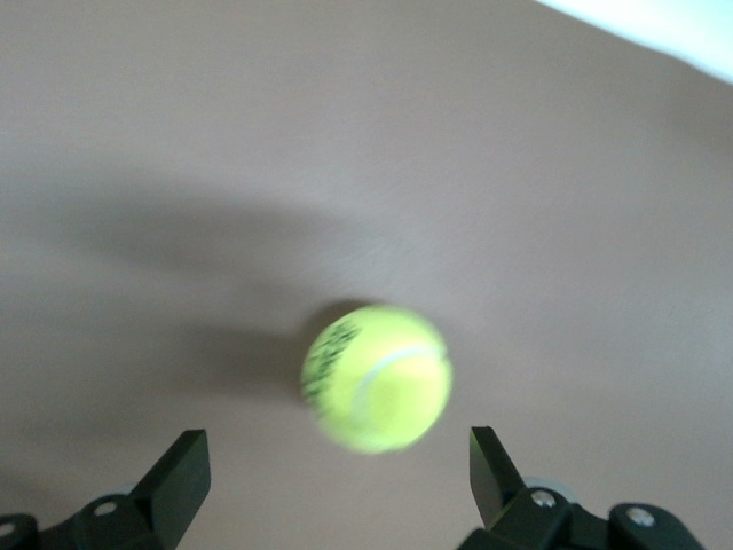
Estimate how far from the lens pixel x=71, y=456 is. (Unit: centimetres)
About 22.5 centimetres from the camera.
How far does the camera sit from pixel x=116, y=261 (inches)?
It's roughly 8.8 inches from the lens.
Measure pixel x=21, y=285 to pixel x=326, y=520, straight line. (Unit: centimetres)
I get 20.5 centimetres.
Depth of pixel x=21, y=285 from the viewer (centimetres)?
21.6 centimetres from the camera.
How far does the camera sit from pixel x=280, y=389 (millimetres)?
It's roughly 245 millimetres from the lens.
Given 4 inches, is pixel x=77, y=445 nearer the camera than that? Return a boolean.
false
